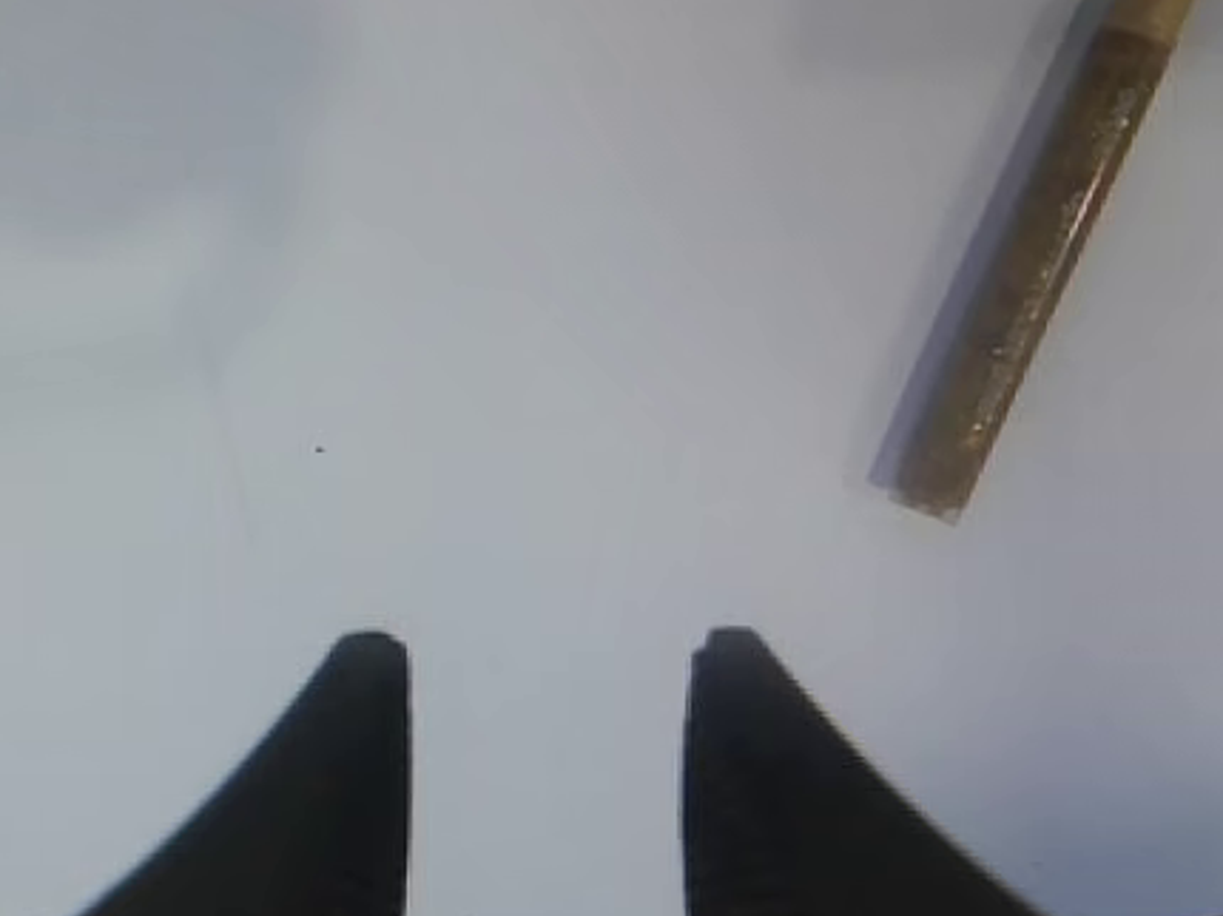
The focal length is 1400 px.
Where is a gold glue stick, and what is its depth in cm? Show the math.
Location: (1062, 194)
Opposite edges: (1032, 173), (1101, 205)
Size in pixels = sqrt((1101 - 1032)**2 + (205 - 173)**2) = 76 px
Physical size ~ 1.4 cm
Distance from the camera = focal length * physical size / size in pixels = 1400 * 1.4 / 76 = 25.8 cm
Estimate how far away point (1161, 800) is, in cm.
30.2
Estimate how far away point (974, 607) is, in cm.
28.9
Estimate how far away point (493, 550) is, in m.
0.275
